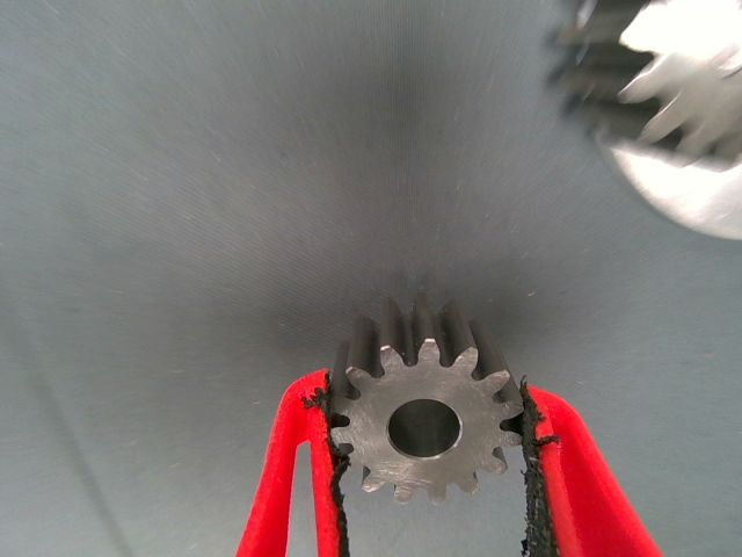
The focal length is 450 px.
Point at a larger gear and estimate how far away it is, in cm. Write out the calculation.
Location: (426, 393)
Edges: (332, 399), (520, 403)
Size in pixels = √((520 - 332)² + (403 - 399)²) = 188 px
Physical size ≈ 3.6 cm
Distance from the camera = focal length × physical size / size in pixels = 450 × 3.6 / 188 = 8.6 cm
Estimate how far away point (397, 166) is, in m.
0.126
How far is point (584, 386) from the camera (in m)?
0.170
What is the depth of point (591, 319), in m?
0.156
